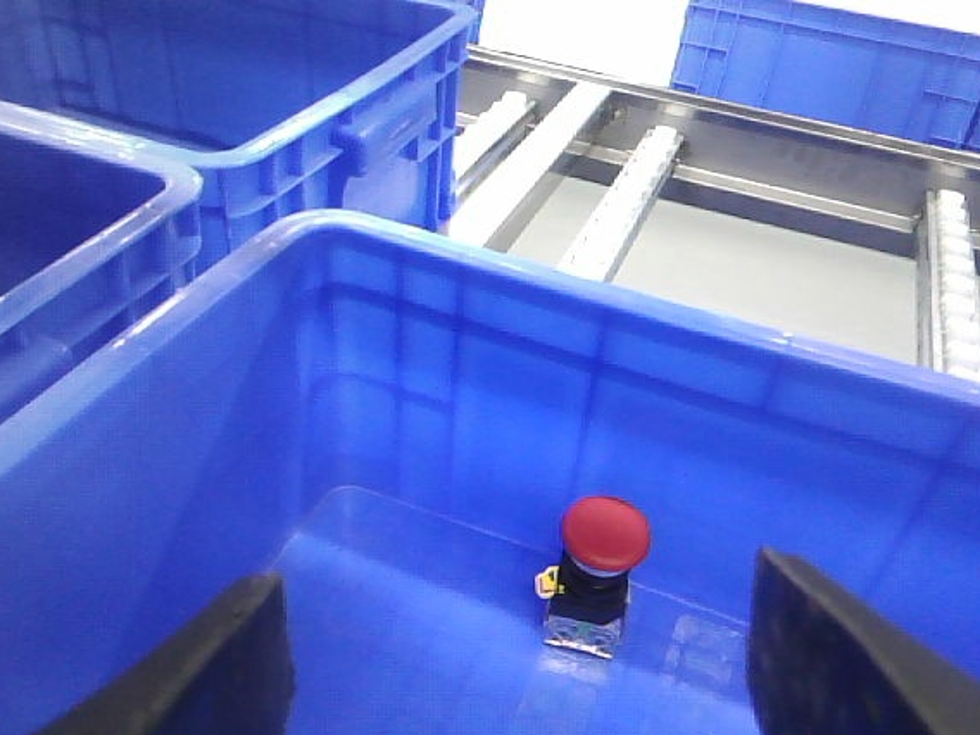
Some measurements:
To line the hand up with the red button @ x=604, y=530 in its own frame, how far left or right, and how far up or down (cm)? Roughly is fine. 4 cm to the right and 10 cm down
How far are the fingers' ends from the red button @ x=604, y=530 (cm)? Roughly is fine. roughly 23 cm
